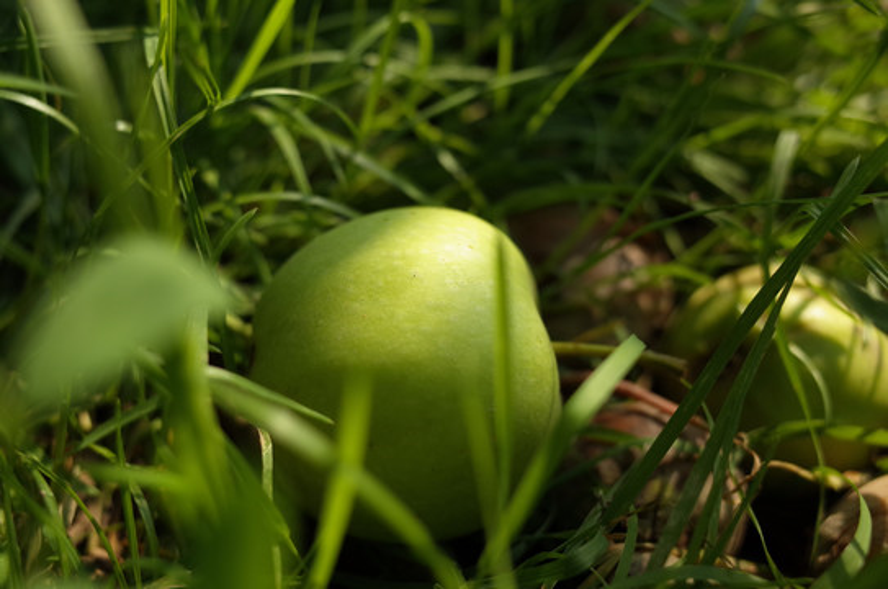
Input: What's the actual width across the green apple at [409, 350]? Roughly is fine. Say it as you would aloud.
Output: seven centimetres
